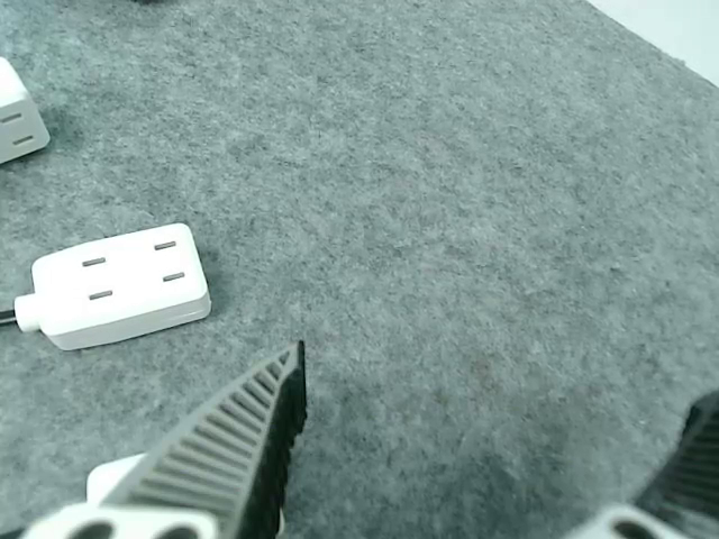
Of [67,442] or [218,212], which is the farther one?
[218,212]

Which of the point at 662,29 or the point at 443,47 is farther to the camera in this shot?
the point at 662,29

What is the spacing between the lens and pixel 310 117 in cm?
24.3

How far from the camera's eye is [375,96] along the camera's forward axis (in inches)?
10.31

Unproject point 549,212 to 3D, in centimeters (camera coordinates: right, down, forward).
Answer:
(9.8, -3.0, 25.7)

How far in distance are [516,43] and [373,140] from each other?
0.145m

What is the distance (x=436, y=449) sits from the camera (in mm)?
182

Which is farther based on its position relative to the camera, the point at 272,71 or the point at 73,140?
the point at 272,71

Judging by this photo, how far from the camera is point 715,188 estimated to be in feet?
1.012

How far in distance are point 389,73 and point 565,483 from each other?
0.213 metres

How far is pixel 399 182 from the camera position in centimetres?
23.8

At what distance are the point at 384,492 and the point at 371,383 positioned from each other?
0.122 feet

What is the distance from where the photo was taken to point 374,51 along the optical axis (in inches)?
10.99

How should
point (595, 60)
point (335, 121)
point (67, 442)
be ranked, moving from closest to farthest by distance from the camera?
1. point (67, 442)
2. point (335, 121)
3. point (595, 60)

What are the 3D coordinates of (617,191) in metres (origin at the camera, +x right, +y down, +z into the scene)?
(0.143, -0.044, 0.280)

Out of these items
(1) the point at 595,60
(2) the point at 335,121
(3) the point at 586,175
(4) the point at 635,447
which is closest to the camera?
(4) the point at 635,447

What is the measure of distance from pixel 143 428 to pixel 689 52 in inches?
16.89

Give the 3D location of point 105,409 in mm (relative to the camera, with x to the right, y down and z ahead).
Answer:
(-79, 44, 160)

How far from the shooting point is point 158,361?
0.171m

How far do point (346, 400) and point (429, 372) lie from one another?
0.036m

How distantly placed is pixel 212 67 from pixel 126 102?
45 millimetres

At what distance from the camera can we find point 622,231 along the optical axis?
0.266m

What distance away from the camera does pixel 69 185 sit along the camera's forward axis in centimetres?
19.3
